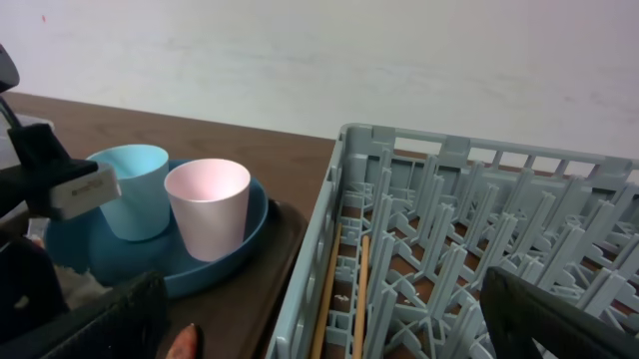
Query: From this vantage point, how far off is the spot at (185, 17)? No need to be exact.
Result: Roughly 57 cm.
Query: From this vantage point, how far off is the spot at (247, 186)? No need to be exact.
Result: Roughly 29 cm.
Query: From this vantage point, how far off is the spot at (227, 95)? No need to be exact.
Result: Roughly 63 cm.
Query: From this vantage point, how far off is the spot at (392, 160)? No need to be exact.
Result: Roughly 43 cm.
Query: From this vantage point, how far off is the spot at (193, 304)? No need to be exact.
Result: Roughly 28 cm.
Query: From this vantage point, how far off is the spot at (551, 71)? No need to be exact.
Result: Roughly 49 cm.
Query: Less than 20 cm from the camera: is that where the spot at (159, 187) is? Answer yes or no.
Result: No.
